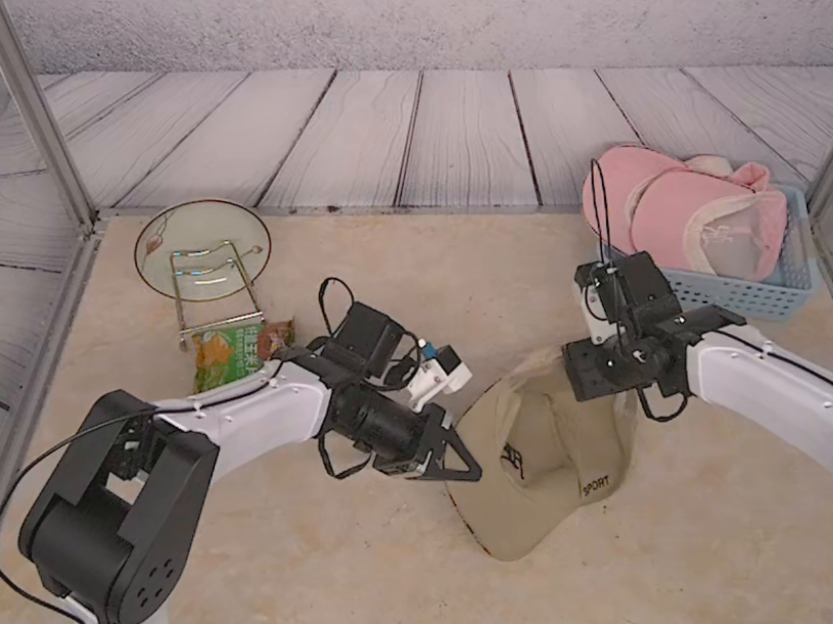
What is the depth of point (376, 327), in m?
0.770
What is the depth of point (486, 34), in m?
1.038
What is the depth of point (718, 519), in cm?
90.9
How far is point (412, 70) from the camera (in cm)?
107.7
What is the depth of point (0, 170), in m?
1.040
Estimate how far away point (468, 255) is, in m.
1.185
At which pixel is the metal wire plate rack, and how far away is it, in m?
(185, 327), 1.059 m
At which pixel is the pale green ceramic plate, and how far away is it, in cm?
(201, 248), 101.1 cm
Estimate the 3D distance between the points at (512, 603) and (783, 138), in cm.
79.4
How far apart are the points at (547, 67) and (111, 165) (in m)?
0.679
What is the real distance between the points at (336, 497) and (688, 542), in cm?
41.3
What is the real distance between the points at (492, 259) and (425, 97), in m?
0.264
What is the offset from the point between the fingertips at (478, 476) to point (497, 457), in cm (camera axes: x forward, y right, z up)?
3.0, 2.3, 1.4
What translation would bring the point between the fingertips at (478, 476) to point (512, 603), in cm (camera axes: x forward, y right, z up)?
1.6, 3.9, -14.4
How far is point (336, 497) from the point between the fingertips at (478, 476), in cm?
19.3
